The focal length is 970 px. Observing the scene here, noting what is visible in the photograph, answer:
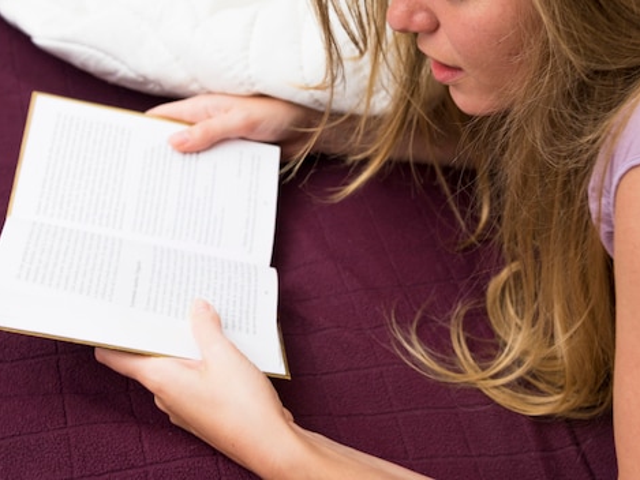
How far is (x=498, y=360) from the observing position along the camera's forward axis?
1019mm

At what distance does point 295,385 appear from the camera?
965mm

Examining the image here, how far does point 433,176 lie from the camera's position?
4.02 ft

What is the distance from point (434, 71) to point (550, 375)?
0.34 metres

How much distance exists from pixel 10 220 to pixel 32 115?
6.5 inches

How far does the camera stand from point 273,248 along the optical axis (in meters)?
1.09

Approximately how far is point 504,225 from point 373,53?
242 millimetres

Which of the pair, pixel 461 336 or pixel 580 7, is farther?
pixel 461 336

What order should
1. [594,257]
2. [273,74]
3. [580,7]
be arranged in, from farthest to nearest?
[273,74] → [594,257] → [580,7]

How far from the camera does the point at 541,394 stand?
1008 mm

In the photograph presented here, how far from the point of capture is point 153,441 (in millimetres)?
888

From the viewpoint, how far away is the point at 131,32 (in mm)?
1187

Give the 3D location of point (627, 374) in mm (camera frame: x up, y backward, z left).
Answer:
(-109, -785, -249)

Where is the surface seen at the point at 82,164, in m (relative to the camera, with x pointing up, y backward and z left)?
(0.08, -1.04, 0.26)

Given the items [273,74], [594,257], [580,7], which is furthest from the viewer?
[273,74]

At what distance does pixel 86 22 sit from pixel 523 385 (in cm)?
68

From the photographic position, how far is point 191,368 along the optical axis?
886mm

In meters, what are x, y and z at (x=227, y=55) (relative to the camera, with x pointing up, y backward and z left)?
(0.22, -1.17, 0.11)

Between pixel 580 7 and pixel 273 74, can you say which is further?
pixel 273 74

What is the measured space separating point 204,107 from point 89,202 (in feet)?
0.70

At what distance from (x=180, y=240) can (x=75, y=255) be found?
0.40 ft

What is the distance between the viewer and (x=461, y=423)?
964 mm
